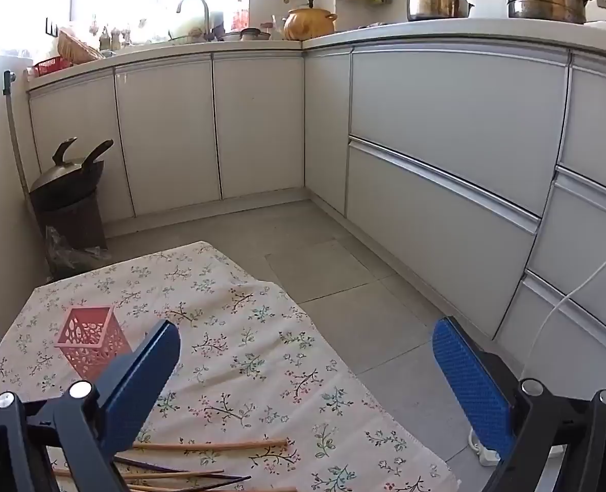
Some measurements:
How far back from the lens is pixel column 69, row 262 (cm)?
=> 81.3 cm.
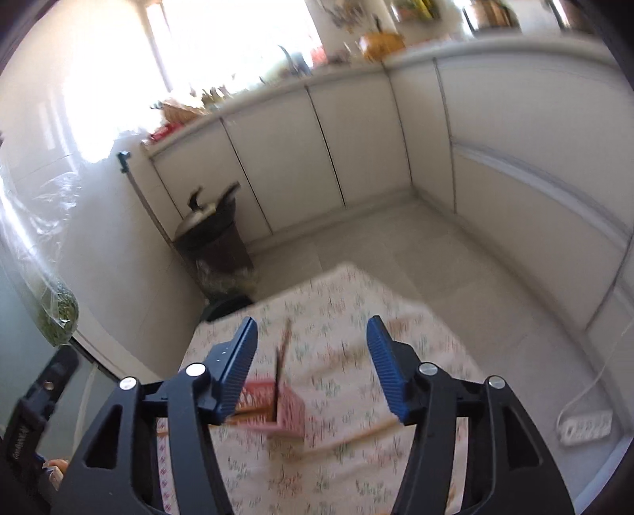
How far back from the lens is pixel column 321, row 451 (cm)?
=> 28.0 cm.
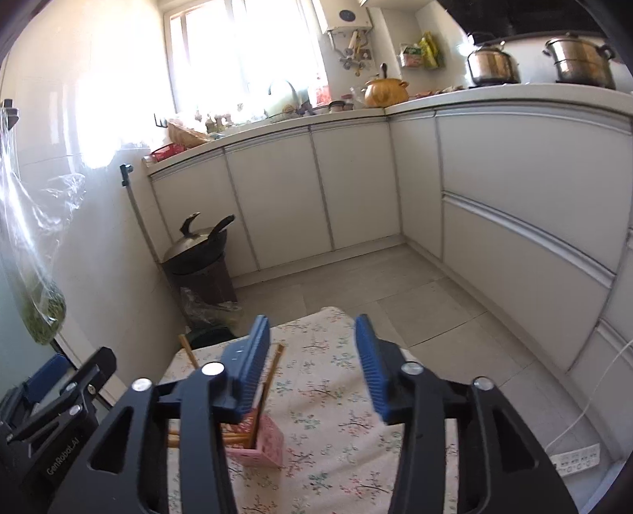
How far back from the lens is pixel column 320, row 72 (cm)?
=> 134.7 cm.
